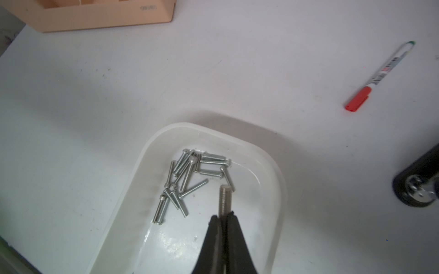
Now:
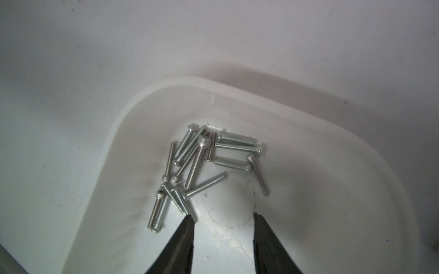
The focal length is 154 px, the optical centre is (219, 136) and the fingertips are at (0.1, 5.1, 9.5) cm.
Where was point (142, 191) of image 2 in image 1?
[149, 194]
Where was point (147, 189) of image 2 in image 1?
[153, 193]
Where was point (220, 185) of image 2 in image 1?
[203, 188]
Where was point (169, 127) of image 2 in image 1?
[170, 151]
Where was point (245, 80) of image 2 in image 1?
[219, 120]
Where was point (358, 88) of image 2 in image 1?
[282, 125]
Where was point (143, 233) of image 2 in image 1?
[149, 227]
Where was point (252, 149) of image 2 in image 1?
[223, 162]
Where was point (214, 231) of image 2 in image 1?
[200, 220]
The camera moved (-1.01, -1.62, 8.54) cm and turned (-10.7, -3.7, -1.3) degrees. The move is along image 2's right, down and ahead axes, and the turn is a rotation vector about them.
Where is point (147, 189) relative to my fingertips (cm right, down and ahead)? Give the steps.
Same point in image 1: (153, 193)
Lens distortion: small
Without the rotation = (153, 193) rotated by (10.7, 3.7, 1.3) degrees = (166, 160)
Parallax in y = 160 - 189 = -29 px
Pixels from centre = 160 - 136 = 24 px
Depth = (focal length * move down - pixels from centre * move ahead) / parallax = (154 * (-1.62) - 24 * 8.54) / (-29) = (-249.48 - 204.96) / (-29) = -454.44 / (-29) = 15.7 cm
Right of the camera ~ -7.4 cm
Down from the camera ~ 5.0 cm
From the fingertips = (right, down, depth) - fingertips = (-7.4, 5.0, 15.7) - (0.1, 5.1, 9.5) = (-7.5, -0.1, 6.2) cm
Between the fingers? no
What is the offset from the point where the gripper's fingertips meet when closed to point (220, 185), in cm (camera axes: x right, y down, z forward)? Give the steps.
Same point in image 1: (203, 188)
Lens distortion: small
Without the rotation = (203, 188) rotated by (10.7, 3.7, 1.3) degrees = (213, 157)
Parallax in y = 157 - 185 = -28 px
Pixels from centre = 157 - 136 = 21 px
Depth = (focal length * move down - pixels from centre * move ahead) / parallax = (154 * (-1.62) - 21 * 8.54) / (-28) = (-249.48 - 179.34) / (-28) = -428.82 / (-28) = 15.3 cm
Right of the camera ~ 0.1 cm
Down from the camera ~ 4.6 cm
From the fingertips = (right, down, depth) - fingertips = (0.1, 4.6, 15.3) - (0.1, 5.1, 9.5) = (0.0, -0.5, 5.8) cm
Between the fingers? no
